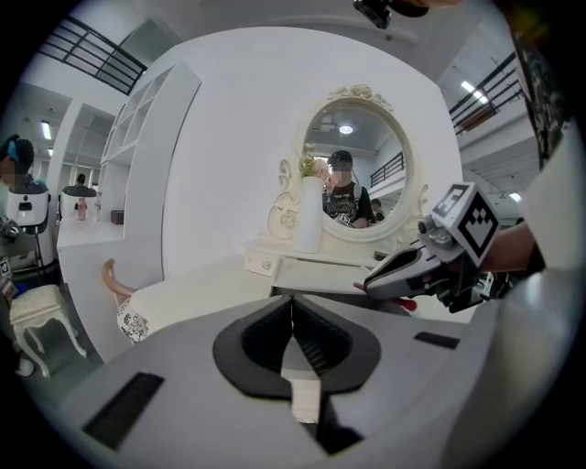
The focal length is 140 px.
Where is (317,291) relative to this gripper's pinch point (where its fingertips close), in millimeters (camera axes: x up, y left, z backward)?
(-56, -38, -125)

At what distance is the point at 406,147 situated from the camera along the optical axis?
437mm

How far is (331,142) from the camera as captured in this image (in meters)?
0.517

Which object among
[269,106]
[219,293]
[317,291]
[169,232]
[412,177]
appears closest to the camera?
[317,291]

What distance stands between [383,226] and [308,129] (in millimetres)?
486

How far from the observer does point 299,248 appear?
42.4 cm

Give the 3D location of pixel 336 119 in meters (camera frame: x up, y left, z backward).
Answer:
(0.500, -0.200, -0.501)

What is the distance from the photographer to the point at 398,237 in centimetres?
45.9

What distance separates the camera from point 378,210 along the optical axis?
1.627 ft

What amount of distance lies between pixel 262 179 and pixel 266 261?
1.125 ft

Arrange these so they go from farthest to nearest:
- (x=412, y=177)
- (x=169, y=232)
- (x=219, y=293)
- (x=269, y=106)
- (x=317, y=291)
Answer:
(x=169, y=232), (x=269, y=106), (x=412, y=177), (x=219, y=293), (x=317, y=291)

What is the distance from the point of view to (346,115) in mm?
491

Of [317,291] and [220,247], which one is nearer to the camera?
[317,291]

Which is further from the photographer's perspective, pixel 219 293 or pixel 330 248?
pixel 330 248

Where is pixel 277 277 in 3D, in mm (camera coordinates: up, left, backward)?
(-87, 26, -252)

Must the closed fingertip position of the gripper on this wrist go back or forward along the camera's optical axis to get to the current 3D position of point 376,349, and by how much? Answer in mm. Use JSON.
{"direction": "back", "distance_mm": 67}

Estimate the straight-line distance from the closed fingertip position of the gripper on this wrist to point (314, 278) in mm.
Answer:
179

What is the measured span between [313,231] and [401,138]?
583 mm

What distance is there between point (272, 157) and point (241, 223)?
311mm

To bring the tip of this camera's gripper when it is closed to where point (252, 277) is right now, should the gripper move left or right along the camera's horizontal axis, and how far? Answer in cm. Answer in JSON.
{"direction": "left", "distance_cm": 12.4}

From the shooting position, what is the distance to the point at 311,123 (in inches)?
18.90

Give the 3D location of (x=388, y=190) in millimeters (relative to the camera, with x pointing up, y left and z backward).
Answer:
(165, -397, -486)

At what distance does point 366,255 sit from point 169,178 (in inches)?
43.81

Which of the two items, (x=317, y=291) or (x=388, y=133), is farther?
(x=388, y=133)

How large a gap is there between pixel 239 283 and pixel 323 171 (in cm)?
40.6

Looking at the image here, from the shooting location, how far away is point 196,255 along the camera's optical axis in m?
0.632

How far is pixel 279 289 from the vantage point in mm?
236
